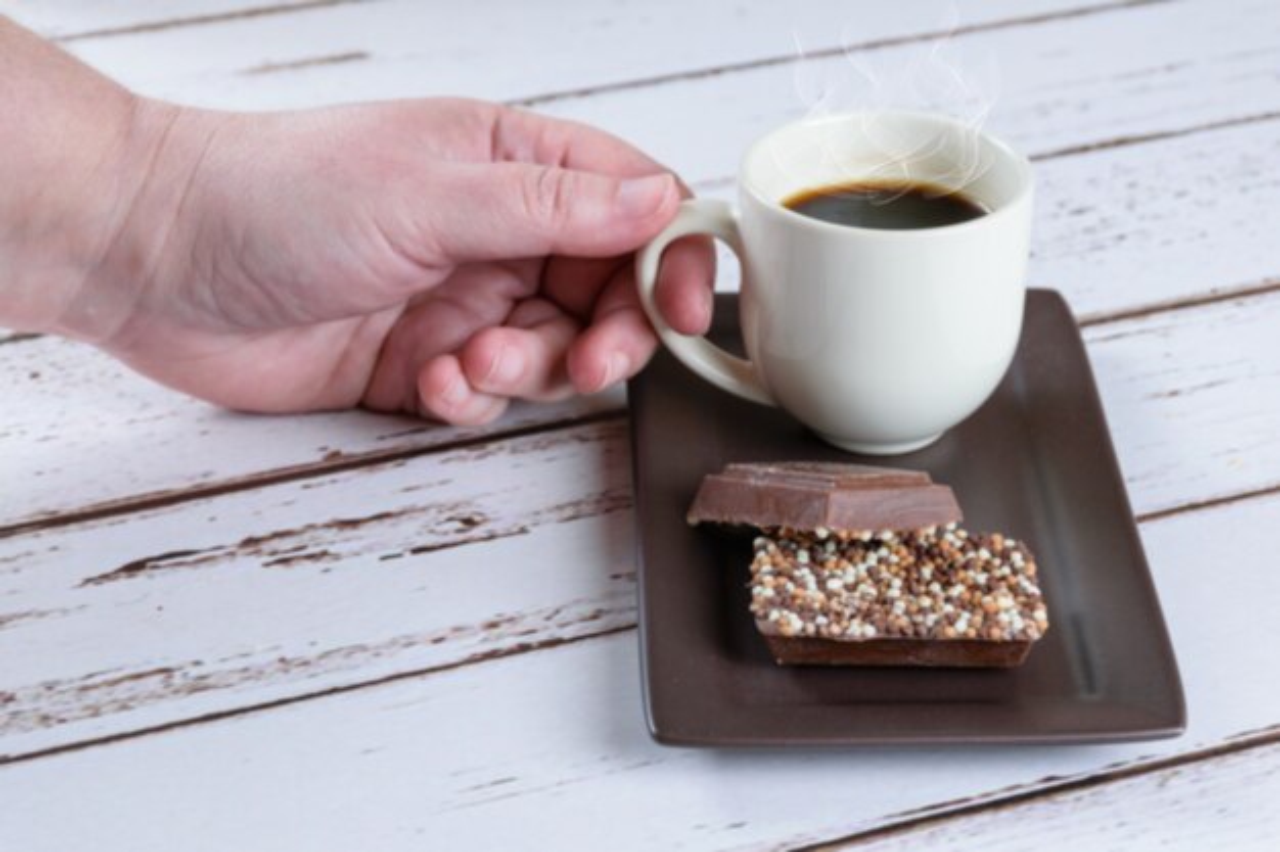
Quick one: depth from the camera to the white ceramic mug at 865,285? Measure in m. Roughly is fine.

0.65 meters

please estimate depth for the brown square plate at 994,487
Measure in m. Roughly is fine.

0.67 meters

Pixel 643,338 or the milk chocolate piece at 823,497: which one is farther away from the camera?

pixel 643,338

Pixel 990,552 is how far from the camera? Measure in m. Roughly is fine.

0.62 meters

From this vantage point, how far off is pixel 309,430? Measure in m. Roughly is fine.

0.72 meters

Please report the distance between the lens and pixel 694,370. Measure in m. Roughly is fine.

0.71 meters

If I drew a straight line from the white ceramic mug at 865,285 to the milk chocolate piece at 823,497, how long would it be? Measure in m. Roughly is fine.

0.06 meters

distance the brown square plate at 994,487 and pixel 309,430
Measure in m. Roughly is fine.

0.19 meters

